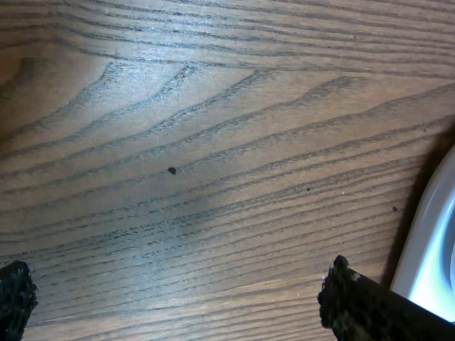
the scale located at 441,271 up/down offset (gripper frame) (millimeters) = down 71
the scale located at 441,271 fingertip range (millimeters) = 195
